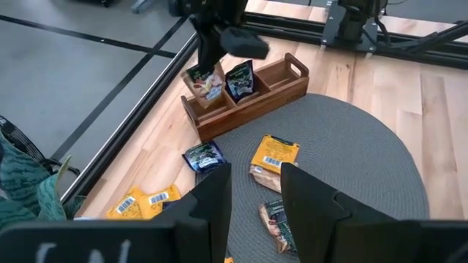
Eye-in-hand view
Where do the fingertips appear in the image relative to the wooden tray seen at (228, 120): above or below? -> The fingertips appear below the wooden tray seen at (228, 120) in the image.
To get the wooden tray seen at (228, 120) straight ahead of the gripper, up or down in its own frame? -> Move down.
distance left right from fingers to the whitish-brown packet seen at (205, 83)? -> Looks like 6.0 cm to the left.
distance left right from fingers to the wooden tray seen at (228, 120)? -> Looks like 2.5 cm to the left.
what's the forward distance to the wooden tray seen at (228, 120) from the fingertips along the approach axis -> 32.4 cm or so.
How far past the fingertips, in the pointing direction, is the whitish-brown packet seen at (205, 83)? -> About 29.4 cm.
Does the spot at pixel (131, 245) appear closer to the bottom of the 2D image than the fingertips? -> Yes.
